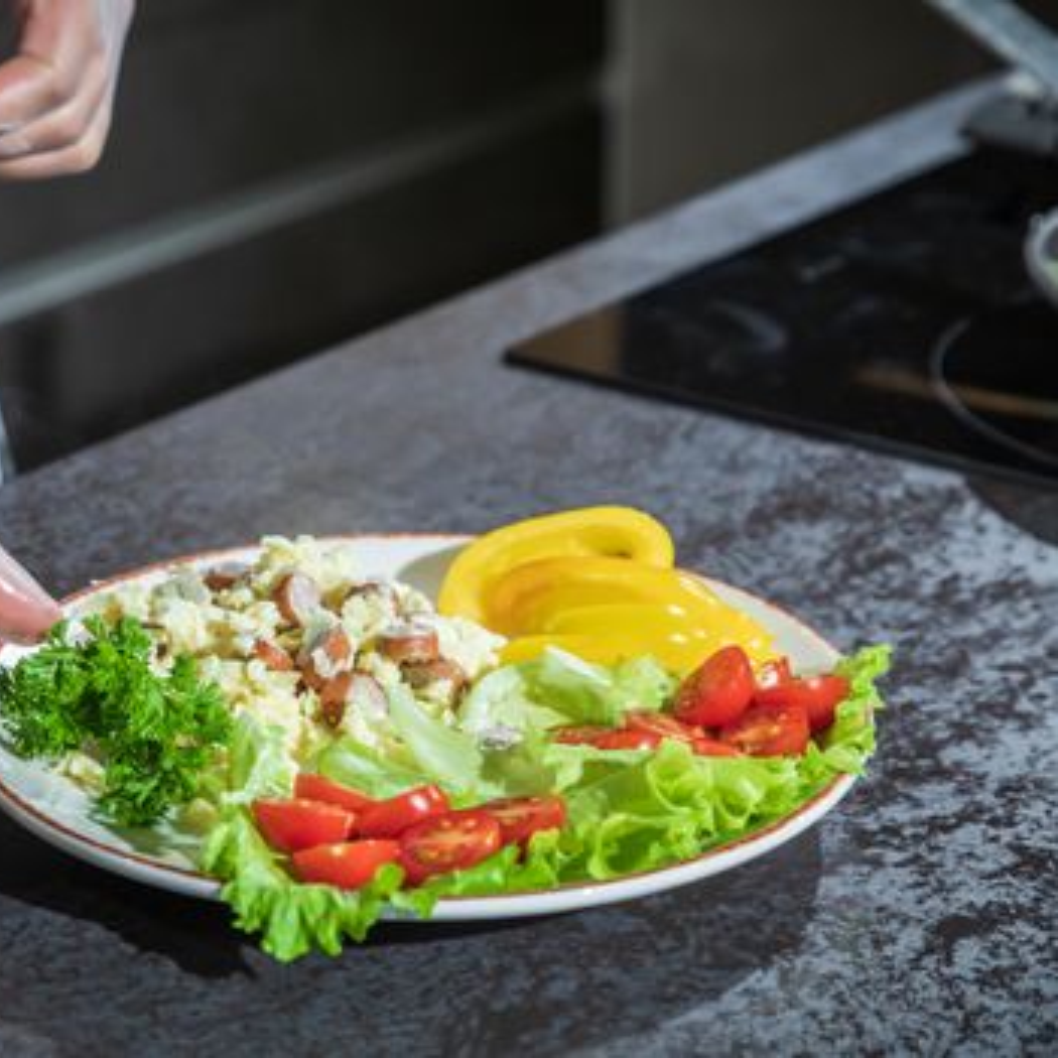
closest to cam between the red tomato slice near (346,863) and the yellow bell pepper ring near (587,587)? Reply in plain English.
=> Checking the red tomato slice near (346,863) against the yellow bell pepper ring near (587,587), the one with less depth is the red tomato slice.
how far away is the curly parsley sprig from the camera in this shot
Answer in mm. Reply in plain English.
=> From the viewpoint of this photo, the curly parsley sprig is 1012mm away.
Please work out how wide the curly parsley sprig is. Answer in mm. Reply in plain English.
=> In reality, the curly parsley sprig is 61mm wide.
